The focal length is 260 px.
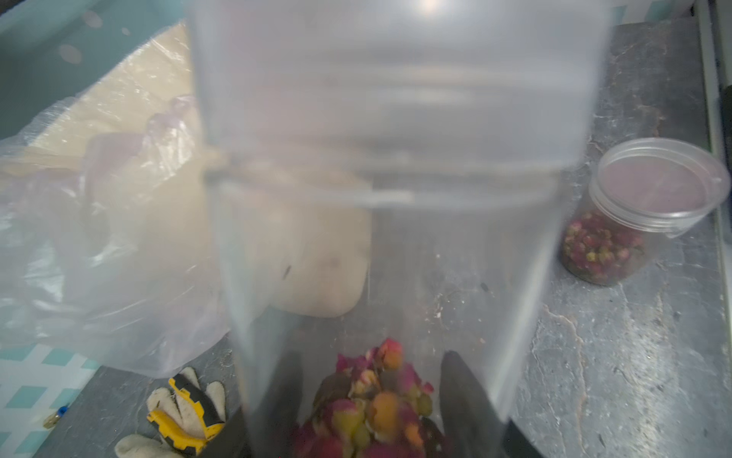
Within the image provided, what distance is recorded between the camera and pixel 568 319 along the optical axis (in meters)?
0.252

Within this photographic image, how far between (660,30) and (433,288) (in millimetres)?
527

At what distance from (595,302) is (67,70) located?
771mm

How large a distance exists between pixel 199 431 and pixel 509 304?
350mm

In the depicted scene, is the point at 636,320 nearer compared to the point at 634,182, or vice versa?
the point at 634,182

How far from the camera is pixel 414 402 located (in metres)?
0.086

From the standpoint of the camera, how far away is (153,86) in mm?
248

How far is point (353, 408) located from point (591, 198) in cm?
25.0

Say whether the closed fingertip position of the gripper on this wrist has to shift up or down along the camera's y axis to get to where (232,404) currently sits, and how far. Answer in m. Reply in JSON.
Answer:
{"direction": "down", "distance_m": 0.138}

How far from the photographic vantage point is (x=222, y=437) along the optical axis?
5.8cm

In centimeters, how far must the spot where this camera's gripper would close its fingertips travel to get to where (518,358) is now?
21.9

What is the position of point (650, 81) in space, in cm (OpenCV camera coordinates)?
(38.6, -18.1, 35.1)

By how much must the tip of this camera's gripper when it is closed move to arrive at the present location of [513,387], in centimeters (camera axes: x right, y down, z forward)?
(13.2, 9.2, 13.9)

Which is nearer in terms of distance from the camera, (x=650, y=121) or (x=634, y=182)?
(x=634, y=182)

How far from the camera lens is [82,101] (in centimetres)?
21.8

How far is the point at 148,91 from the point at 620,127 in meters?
0.540

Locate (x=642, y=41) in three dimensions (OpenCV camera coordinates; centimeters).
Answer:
(41.6, -25.7, 38.9)

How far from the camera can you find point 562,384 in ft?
0.750

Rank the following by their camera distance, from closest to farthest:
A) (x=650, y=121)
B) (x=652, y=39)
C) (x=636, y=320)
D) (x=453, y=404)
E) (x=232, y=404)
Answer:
(x=453, y=404)
(x=636, y=320)
(x=232, y=404)
(x=650, y=121)
(x=652, y=39)

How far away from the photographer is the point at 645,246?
0.201 m

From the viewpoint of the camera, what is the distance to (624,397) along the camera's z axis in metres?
0.217

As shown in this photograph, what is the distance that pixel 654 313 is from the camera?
0.241 metres

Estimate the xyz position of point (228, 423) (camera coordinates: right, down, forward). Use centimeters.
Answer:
(-3.4, 4.6, 6.2)

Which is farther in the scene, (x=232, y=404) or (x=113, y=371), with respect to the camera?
(x=113, y=371)

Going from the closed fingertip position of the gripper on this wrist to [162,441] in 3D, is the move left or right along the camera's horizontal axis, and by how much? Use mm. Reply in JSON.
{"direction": "left", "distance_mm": 225}

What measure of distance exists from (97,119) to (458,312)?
362mm

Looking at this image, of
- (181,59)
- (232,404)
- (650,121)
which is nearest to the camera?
(181,59)
